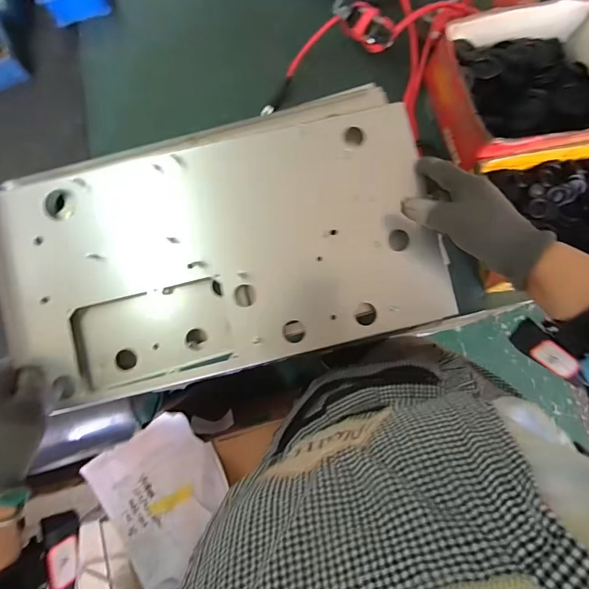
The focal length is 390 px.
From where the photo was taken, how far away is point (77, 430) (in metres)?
0.579

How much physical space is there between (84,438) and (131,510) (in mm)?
216

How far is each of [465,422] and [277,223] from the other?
0.266 meters

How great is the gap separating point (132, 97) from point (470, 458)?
0.697 meters

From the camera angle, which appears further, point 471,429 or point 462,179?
point 462,179

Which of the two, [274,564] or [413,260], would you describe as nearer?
[274,564]

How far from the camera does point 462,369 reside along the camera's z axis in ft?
1.440

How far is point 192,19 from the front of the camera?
0.650 metres

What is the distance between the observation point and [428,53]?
57.7cm

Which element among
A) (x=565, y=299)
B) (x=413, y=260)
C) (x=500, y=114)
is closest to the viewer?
(x=565, y=299)

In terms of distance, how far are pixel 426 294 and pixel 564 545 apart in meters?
0.275

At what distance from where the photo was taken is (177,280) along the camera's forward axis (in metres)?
0.435

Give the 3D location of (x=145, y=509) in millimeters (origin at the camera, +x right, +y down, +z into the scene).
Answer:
(-258, 370, 727)

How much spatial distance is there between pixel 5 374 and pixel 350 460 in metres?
0.347

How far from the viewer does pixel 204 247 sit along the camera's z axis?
1.393 feet

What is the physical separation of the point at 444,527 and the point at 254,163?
0.358 meters

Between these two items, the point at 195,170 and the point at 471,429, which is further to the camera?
the point at 195,170

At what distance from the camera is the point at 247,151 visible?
41.5 cm

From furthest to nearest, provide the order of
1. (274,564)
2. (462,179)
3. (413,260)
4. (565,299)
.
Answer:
(413,260) > (462,179) > (565,299) > (274,564)

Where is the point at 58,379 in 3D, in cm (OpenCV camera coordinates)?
(-25.5, 9.0, 44.4)

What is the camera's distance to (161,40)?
64.8 cm

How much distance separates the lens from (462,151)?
0.529 m

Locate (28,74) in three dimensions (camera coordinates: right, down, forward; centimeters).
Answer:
(-43.6, -36.4, 62.9)
